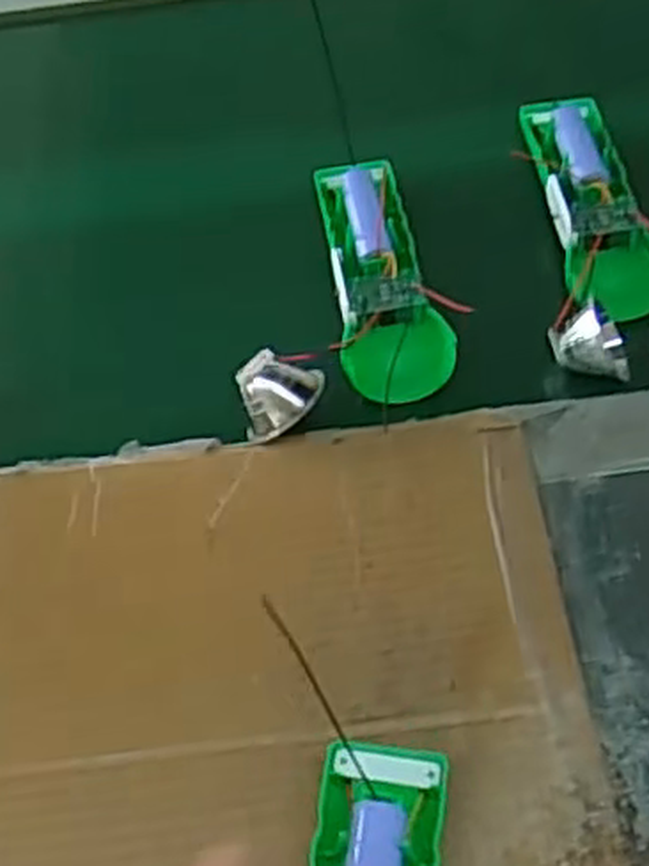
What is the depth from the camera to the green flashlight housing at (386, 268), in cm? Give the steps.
Opposite edges: (372, 162), (405, 405)
True size across the view ≈ 11.7 cm
Size in the image = √((405 - 372)² + (405 - 162)²) = 245 px
Focal length ≈ 1040 px
Depth = focal length × true size / size in the image = 1040 × 11.7 / 245 = 49.7 cm
